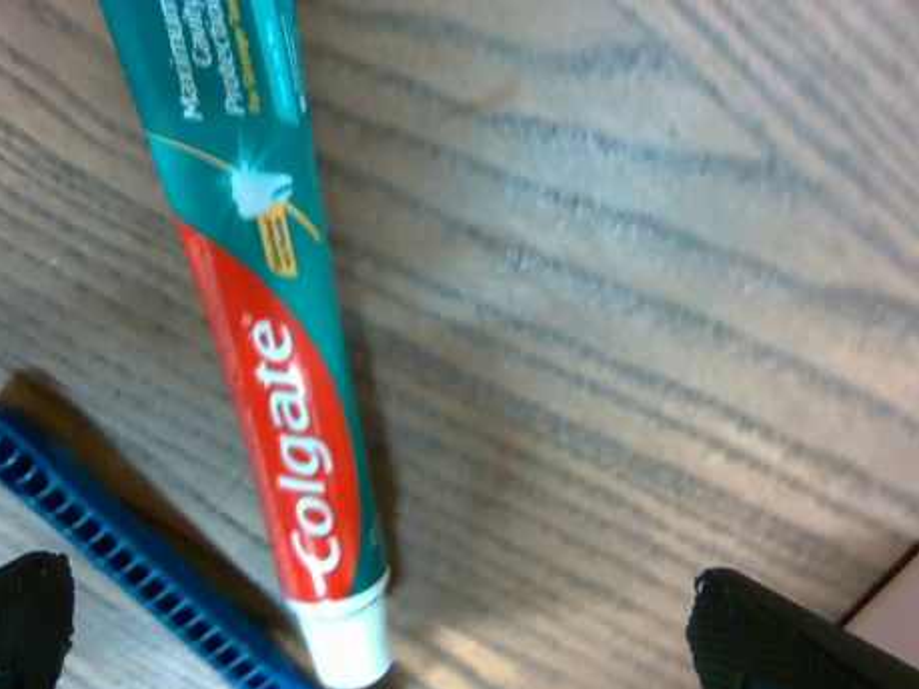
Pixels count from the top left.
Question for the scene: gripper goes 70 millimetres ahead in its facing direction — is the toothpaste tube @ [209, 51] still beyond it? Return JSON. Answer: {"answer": false}
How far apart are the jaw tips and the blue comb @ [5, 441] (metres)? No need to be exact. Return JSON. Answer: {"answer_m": 0.08}
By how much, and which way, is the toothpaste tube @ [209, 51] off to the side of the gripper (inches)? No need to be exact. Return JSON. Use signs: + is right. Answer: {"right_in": -1}
